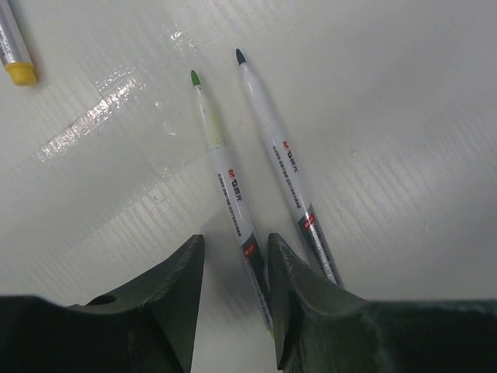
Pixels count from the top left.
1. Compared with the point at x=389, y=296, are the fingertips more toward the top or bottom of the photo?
Top.
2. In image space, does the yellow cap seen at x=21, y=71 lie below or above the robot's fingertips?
Above.
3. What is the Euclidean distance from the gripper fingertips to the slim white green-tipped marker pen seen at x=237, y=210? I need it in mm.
About 16 millimeters.
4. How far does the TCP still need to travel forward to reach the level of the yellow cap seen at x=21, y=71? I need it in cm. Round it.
About 5 centimeters.
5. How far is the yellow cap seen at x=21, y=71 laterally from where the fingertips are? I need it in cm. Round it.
9 centimeters left.
